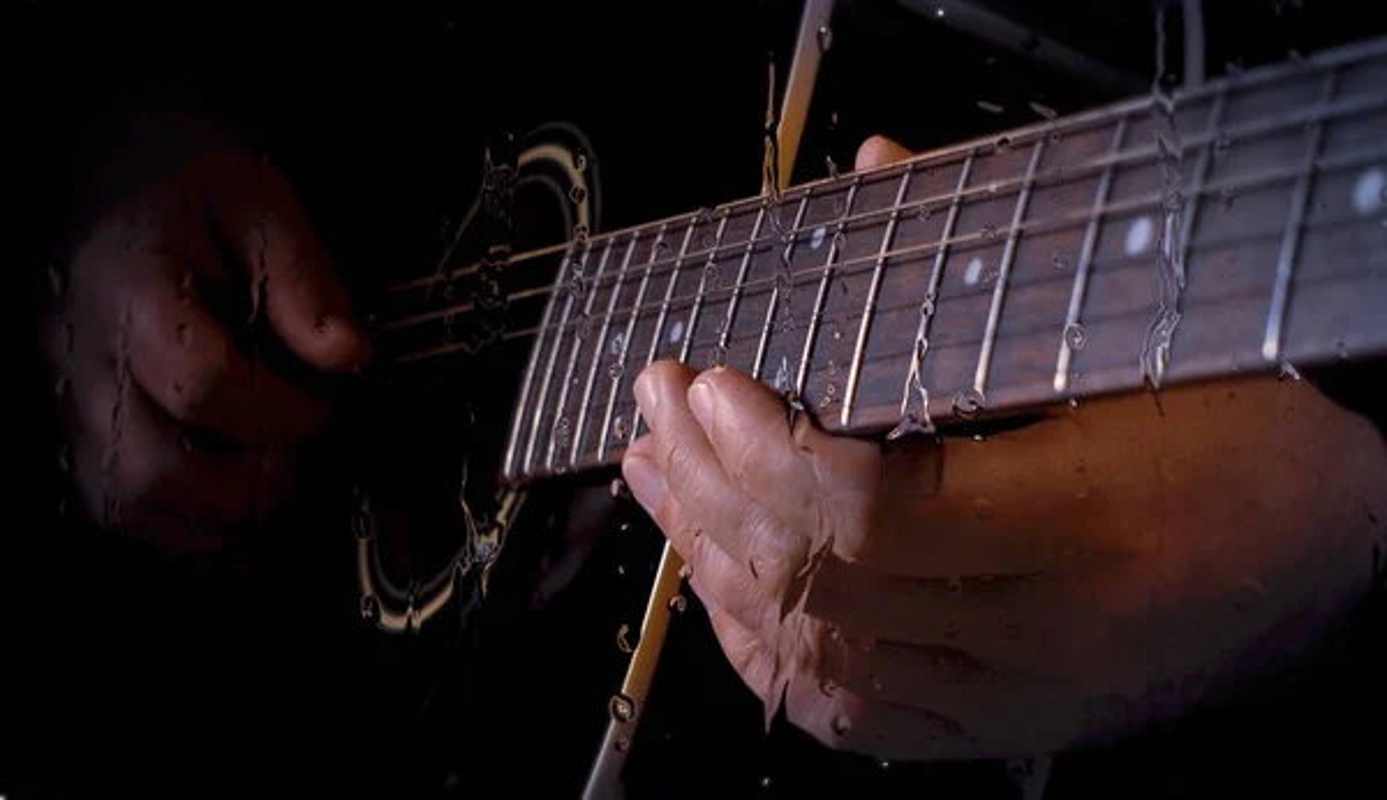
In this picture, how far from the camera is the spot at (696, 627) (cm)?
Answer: 35.1cm
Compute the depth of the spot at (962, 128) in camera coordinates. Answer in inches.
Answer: 12.0in
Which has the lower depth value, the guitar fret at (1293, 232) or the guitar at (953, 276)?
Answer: the guitar fret
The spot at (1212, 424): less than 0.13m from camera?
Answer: no
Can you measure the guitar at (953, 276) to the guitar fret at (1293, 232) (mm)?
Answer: 72mm
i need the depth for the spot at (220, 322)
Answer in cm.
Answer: 42.9cm
